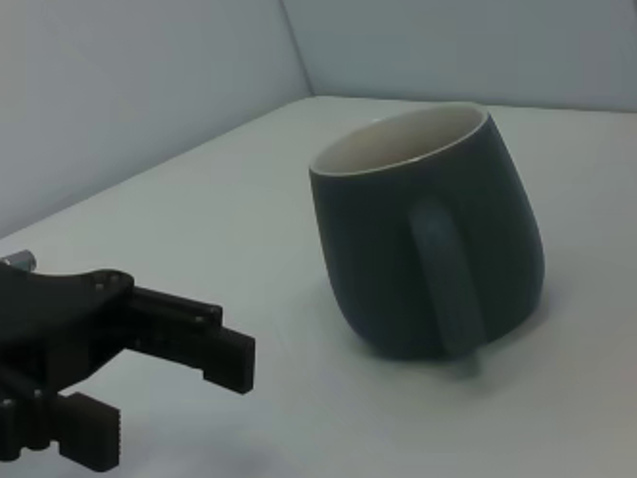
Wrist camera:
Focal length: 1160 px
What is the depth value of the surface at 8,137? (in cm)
89.9 cm

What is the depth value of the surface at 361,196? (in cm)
47.0 cm

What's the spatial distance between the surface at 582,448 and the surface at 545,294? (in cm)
12.6 cm

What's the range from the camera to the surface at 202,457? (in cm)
47.8 cm

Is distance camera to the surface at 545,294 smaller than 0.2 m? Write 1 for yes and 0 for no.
0

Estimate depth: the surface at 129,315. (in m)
0.419 m

